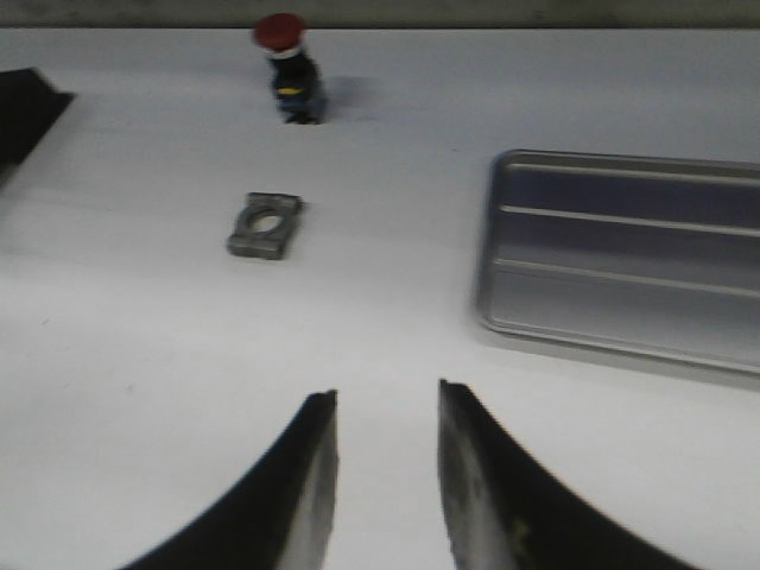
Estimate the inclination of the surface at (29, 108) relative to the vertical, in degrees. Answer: 12
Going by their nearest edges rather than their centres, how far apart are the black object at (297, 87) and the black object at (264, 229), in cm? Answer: 7.9
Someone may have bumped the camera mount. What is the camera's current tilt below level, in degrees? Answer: 55
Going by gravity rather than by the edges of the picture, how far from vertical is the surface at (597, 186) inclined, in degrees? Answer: 89
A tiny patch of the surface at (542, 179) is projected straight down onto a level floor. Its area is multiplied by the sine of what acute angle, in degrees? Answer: 90
